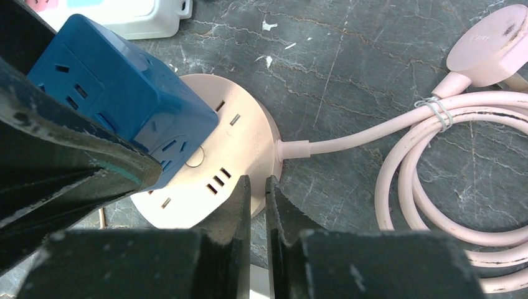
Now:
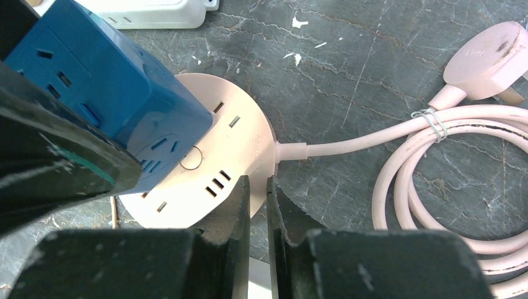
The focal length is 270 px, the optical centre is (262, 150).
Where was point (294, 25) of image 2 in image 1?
[264, 28]
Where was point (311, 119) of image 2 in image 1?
[283, 120]
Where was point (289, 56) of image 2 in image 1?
[261, 58]
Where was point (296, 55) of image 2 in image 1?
[267, 57]
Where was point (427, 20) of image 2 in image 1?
[392, 15]
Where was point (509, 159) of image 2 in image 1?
[478, 150]
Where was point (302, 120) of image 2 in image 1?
[276, 121]
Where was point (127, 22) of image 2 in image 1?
hidden
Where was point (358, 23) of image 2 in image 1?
[325, 22]
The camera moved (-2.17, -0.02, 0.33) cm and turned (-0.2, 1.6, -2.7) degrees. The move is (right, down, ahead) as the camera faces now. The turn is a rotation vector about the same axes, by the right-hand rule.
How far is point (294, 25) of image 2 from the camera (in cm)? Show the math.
Match in image 1: (264, 28)
Lens distortion: small
Corrected for the turn = (264, 28) rotated by (0.2, -1.6, 2.7) degrees = (262, 27)
Shift in x = 262 - 294 = -32 px
Pixels from centre = 262 - 262 = 0 px
Depth = (focal length · move right - pixels from centre · move ahead) / shift = (270 · (-2.17) - 0 · 0.33) / (-32) = (-585.9 - 0) / (-32) = -585.9 / (-32) = 18.3 cm
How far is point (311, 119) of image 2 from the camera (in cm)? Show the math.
Match in image 1: (283, 120)
Lens distortion: small
Corrected for the turn = (283, 120) rotated by (0.2, -1.6, 2.7) degrees = (277, 120)
Shift in x = 277 - 311 = -34 px
Pixels from centre = 277 - 262 = 15 px
Depth = (focal length · move right - pixels from centre · move ahead) / shift = (270 · (-2.17) - 15 · 0.33) / (-34) = (-585.9 - 4.95) / (-34) = -590.85 / (-34) = 17.4 cm
